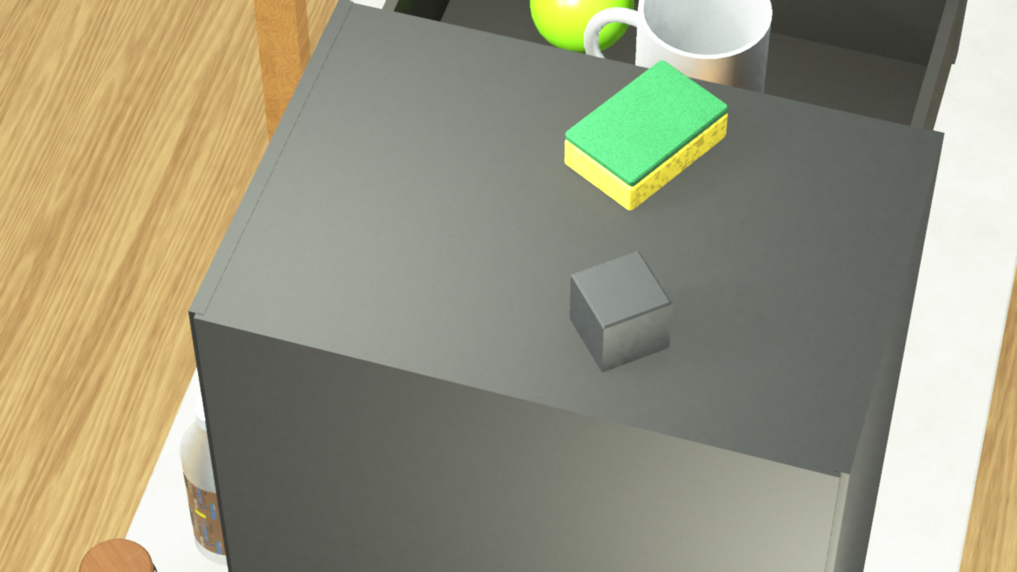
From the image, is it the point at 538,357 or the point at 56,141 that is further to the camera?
the point at 56,141

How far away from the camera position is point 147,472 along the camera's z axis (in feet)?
10.984

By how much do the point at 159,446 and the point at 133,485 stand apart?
6.5 centimetres

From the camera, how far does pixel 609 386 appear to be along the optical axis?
5.095ft

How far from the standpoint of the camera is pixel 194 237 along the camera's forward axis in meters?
3.583

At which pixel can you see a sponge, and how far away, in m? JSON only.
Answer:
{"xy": [646, 134], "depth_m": 1.635}

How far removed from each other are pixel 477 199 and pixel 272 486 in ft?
0.750

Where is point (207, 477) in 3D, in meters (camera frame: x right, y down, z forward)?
(-0.228, 0.146, 2.058)

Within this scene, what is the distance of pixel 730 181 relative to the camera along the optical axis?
5.411ft

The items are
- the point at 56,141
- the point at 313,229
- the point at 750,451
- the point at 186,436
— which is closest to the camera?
the point at 750,451

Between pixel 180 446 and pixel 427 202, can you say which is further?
pixel 180 446

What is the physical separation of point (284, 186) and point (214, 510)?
20.05 inches

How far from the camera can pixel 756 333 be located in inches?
62.07

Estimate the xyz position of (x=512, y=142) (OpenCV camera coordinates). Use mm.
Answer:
(2, -88, 1669)

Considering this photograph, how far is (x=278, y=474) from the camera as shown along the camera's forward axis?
1.689 metres

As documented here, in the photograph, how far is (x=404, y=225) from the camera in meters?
1.628

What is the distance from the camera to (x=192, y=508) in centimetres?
211.0

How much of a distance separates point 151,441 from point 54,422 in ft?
0.417
